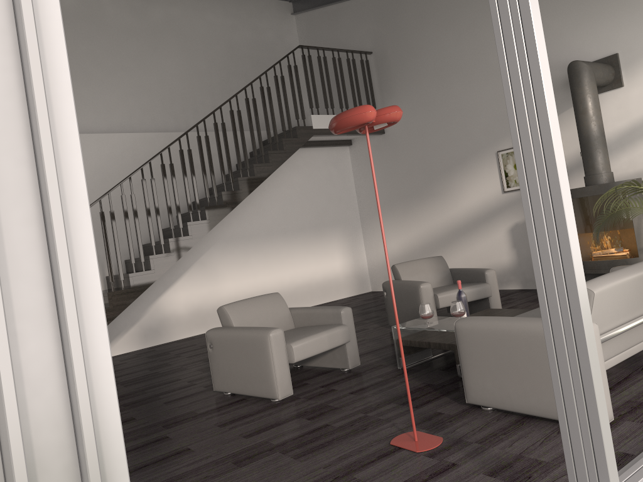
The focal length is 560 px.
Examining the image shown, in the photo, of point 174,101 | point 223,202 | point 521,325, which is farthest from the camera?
point 174,101

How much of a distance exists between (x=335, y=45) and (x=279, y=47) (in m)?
1.21

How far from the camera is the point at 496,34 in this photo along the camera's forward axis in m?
1.98

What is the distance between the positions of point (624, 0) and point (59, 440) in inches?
278

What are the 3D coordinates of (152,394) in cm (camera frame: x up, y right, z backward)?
(-155, -150, -494)

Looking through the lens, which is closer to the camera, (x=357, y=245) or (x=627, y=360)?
(x=627, y=360)

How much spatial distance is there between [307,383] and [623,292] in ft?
8.10

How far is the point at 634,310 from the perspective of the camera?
315 cm

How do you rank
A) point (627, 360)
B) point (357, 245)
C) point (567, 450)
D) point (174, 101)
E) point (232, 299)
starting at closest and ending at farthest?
point (567, 450)
point (627, 360)
point (232, 299)
point (174, 101)
point (357, 245)

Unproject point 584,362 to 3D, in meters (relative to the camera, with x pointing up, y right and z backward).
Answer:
(-0.48, 0.88, -1.85)

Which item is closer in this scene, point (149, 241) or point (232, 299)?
point (149, 241)

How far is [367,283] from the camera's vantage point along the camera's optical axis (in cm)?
1009

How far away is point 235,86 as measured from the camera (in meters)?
10.1

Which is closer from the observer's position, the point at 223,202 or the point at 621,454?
the point at 621,454

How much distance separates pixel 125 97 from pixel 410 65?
456cm

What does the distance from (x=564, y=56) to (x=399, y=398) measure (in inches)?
199

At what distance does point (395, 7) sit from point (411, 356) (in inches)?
248

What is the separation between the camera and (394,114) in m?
2.91

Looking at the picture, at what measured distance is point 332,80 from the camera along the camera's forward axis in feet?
34.0

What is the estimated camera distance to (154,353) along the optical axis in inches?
280

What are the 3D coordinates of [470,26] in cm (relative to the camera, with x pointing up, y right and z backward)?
(271, 209, -783)

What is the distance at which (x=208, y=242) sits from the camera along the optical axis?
8370 millimetres

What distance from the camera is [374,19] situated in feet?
30.6
